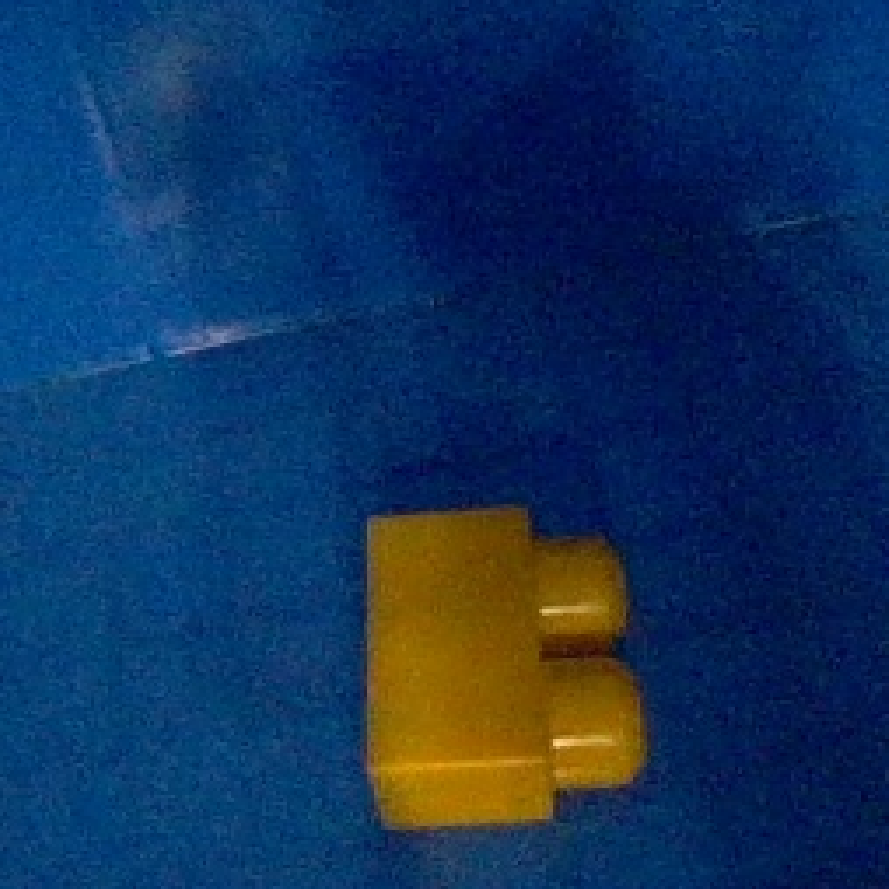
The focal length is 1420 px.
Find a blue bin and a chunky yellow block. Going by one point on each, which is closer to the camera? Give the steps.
Blue bin: pixel (799, 113), depth ~ 38.7 cm
Chunky yellow block: pixel (498, 694), depth ~ 30.2 cm
Compare the depths: 30.2 < 38.7
Closer to the camera: chunky yellow block
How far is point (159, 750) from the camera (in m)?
0.34
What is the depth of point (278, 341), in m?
0.42
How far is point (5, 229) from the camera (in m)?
0.38
